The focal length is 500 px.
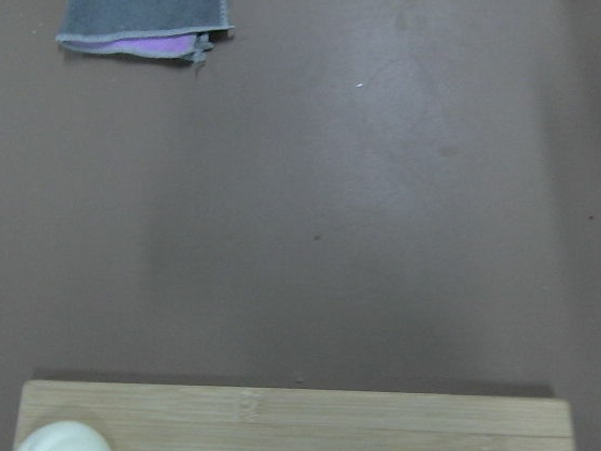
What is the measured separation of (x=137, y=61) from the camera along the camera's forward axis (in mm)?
389

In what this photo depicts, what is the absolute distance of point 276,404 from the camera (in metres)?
0.299

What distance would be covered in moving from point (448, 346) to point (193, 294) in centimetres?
17.2

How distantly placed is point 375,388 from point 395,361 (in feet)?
0.070

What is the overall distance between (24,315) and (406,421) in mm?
262

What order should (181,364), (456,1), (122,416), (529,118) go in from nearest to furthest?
(122,416) < (181,364) < (529,118) < (456,1)

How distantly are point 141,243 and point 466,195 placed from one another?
23.0 centimetres

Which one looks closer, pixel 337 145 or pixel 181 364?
pixel 181 364

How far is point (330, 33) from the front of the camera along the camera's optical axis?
38.7 cm

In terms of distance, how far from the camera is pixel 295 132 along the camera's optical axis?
366 millimetres

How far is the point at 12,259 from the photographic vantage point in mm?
350

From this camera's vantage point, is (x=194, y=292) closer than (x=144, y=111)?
Yes

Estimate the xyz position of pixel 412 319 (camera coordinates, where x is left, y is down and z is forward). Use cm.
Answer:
(-7.4, 6.2, 32.5)

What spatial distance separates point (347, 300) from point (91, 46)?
278 millimetres

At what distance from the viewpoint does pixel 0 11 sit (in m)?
0.409

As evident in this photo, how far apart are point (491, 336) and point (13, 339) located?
0.318 metres

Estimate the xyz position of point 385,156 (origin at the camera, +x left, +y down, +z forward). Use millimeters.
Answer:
(-61, -49, 357)

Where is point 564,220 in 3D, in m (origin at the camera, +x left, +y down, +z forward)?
(-0.179, -0.004, 0.338)

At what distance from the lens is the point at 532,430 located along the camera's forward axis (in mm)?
288

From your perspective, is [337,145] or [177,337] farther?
[337,145]

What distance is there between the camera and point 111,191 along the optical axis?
1.183 ft

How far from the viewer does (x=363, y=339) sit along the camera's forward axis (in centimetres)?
32.3

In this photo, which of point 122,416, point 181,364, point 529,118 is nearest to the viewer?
point 122,416
